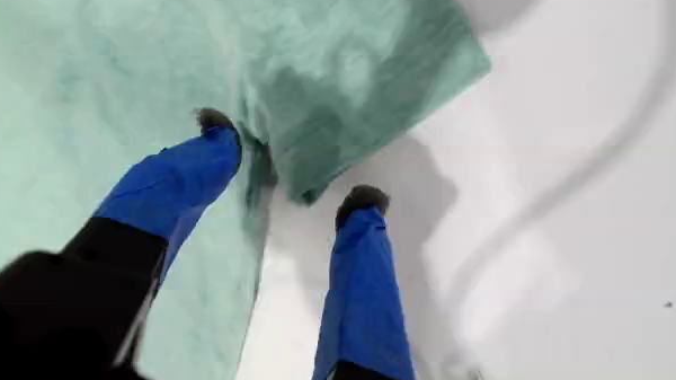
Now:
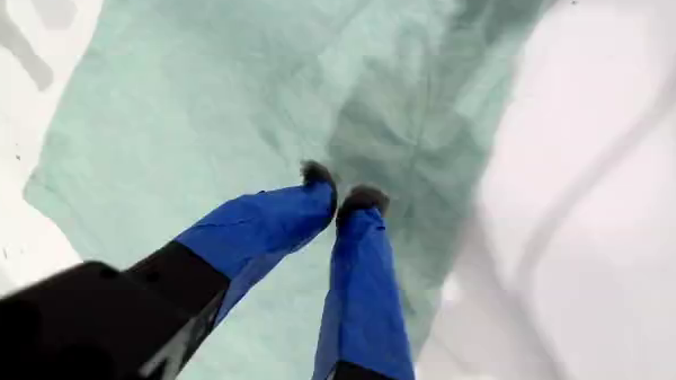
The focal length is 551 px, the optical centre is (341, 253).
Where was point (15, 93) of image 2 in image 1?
out of view
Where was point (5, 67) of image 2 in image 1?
out of view
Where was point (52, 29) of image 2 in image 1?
out of view
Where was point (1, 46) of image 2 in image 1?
out of view
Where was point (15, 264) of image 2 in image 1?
out of view
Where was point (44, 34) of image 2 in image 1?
out of view
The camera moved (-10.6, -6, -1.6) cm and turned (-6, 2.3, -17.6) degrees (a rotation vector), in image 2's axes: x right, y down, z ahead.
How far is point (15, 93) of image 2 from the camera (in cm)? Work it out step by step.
Same point in image 1: out of view, so can't triangulate
Estimated depth ≈ 36.5 cm
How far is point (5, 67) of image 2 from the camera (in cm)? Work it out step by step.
Same point in image 1: out of view, so can't triangulate
Estimated depth ≈ 36.0 cm
